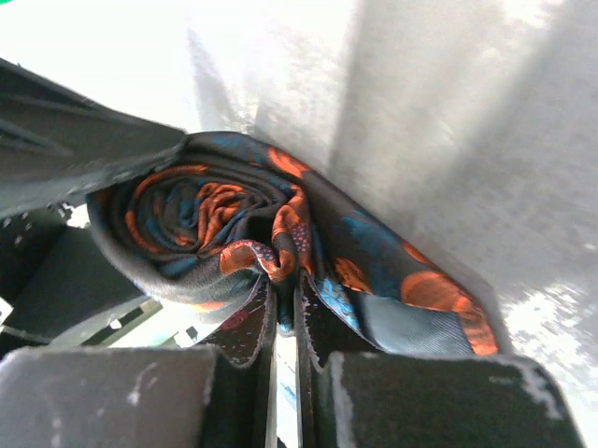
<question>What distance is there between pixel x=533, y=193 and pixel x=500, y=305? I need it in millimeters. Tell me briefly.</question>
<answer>Straight-line distance, pixel x=533, y=193 to pixel x=500, y=305: 35 mm.</answer>
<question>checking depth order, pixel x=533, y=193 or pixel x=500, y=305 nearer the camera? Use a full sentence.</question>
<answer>Comparing how far pixel x=533, y=193 and pixel x=500, y=305 are from the camera, the nearer is pixel x=533, y=193.</answer>
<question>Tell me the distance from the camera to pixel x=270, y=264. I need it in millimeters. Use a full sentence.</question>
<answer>Measured from the camera, pixel x=270, y=264 is 113 mm away.</answer>
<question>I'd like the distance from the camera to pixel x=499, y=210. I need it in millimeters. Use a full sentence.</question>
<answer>Pixel x=499, y=210 has a depth from the camera of 77 mm.</answer>
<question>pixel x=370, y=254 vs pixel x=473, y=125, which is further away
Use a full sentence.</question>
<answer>Between pixel x=370, y=254 and pixel x=473, y=125, the object deeper in the scene is pixel x=370, y=254.</answer>
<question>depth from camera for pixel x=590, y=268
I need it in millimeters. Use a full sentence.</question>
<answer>In this image, the depth of pixel x=590, y=268 is roughly 69 mm.</answer>
